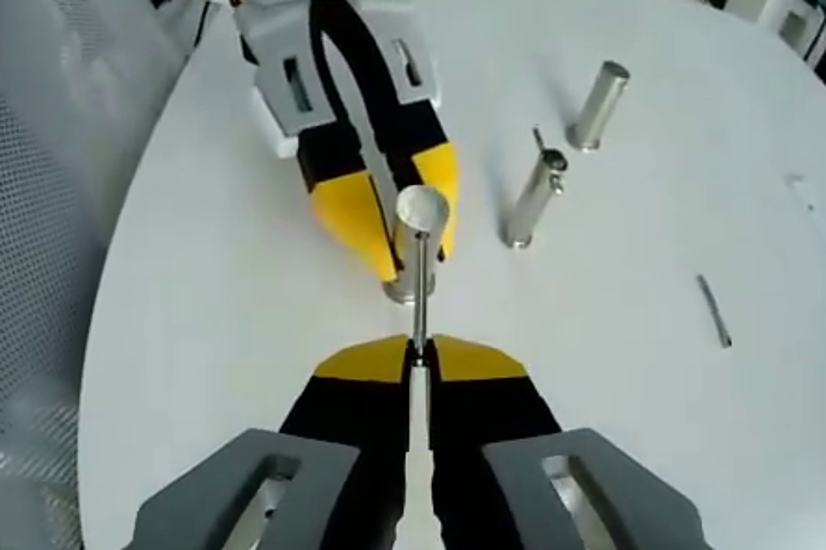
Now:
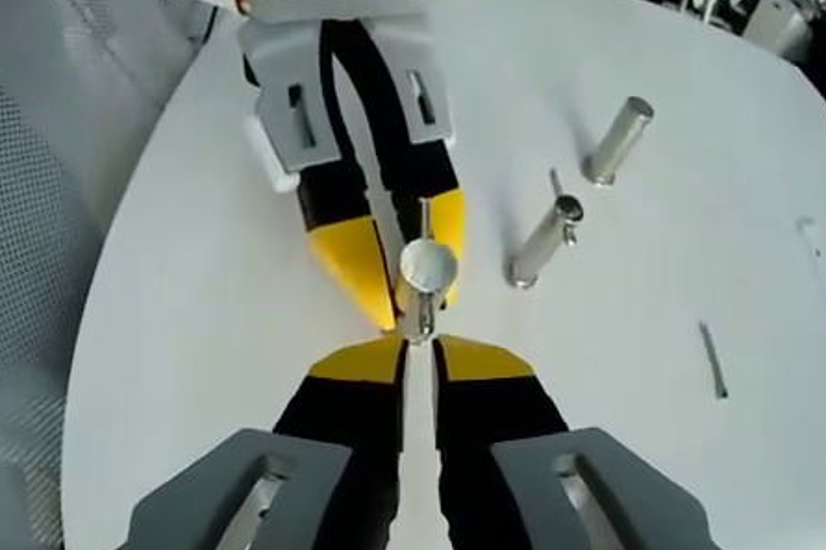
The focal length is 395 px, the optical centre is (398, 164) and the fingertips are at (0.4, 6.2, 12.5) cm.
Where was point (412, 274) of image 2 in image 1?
[408, 215]
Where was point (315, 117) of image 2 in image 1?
[310, 84]
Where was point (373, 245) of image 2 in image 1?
[370, 198]
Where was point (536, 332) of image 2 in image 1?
[533, 291]
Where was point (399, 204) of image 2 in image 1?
[393, 165]
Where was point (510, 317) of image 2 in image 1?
[508, 278]
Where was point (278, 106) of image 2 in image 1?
[275, 77]
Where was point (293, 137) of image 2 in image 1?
[290, 105]
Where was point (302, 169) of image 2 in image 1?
[300, 131]
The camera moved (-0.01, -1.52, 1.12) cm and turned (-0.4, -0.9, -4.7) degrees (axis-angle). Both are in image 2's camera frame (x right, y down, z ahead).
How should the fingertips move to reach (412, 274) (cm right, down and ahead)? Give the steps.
Same point in image 1: (408, 215)
Lens distortion: small
Without the rotation = (408, 215) rotated by (0.4, 0.9, 4.7) degrees = (410, 213)
Parallax in y = 213 − 274 = -61 px
Pixels from centre = 213 − 164 = 49 px
Depth = (focal length × move down − pixels from centre × move ahead) ÷ parallax = (395 × (-1.52) − 49 × 1.12) ÷ (-61) = (-600.4 − 54.88) ÷ (-61) = -655.28 ÷ (-61) = 10.7 cm
Right of the camera = (x − centre x) × depth ÷ focal length = (412 − 398) × 10.7 ÷ 395 = 0.4 cm
Down from the camera = (y − centre y) × depth ÷ focal length = (274 − 164) × 10.7 ÷ 395 = 3.0 cm
Offset = (right, down, depth) − fingertips = (0.4, 3.0, 10.7) − (0.4, 6.2, 12.5) = (0.0, -3.2, -1.8) cm
Between the fingers? no
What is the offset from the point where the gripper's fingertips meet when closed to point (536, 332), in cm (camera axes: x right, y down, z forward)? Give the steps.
Same point in image 1: (533, 291)
Lens distortion: too large to triangulate
Depth by eye ≈ 17.2 cm
Right of the camera ≈ 6.7 cm
Down from the camera ≈ 8.2 cm
Offset = (right, down, depth) − fingertips = (6.7, 8.2, 17.2) − (0.4, 6.2, 12.5) = (6.3, 2.0, 4.7) cm
Between the fingers? no
